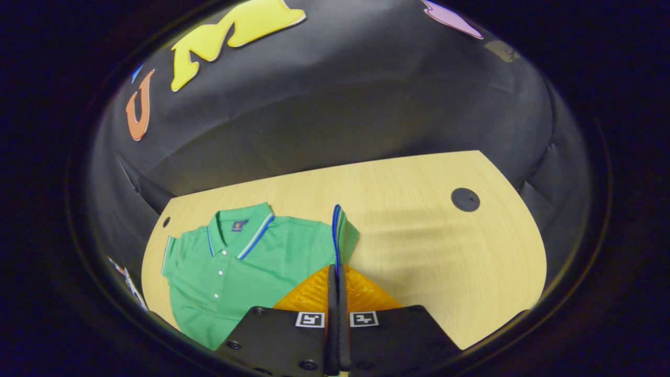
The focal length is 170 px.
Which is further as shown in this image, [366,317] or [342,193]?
[342,193]

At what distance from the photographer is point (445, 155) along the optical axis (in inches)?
12.16

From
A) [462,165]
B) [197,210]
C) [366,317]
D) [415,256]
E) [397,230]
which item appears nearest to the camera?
[366,317]

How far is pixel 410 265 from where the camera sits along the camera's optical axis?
0.576 feet

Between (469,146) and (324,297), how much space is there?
1.414 feet

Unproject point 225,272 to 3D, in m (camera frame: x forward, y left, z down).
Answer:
(0.208, 0.186, 0.152)

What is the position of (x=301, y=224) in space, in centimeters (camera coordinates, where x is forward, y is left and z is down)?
(26.2, 5.5, 5.7)

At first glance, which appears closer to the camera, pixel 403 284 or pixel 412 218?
pixel 403 284

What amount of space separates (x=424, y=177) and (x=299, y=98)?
27.1 centimetres

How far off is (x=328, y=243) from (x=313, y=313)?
168 millimetres

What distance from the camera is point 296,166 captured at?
0.364 m

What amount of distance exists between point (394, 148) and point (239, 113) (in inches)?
12.55

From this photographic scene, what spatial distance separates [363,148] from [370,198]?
12.3 cm

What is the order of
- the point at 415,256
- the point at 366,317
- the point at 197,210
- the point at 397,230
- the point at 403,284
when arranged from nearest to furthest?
the point at 366,317 → the point at 403,284 → the point at 415,256 → the point at 397,230 → the point at 197,210

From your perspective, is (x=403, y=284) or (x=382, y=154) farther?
(x=382, y=154)

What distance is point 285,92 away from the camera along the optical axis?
224mm

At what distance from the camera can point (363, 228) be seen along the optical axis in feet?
0.770

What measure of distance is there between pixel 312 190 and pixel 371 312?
277 millimetres

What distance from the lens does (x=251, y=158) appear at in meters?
0.343

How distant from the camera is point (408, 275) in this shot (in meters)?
0.167

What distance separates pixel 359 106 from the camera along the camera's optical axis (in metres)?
0.248

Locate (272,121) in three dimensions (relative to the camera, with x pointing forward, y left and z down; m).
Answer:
(0.271, 0.117, -0.149)

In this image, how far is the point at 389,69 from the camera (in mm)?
184
